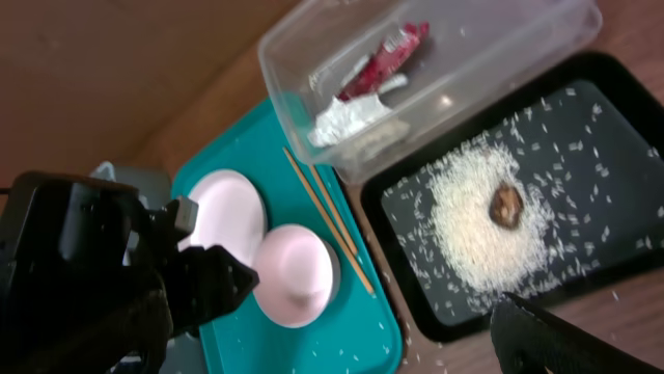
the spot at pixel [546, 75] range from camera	34.3 centimeters.
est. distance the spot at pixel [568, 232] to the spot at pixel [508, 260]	5.8 centimeters.
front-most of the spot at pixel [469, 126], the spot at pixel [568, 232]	The spot at pixel [568, 232].
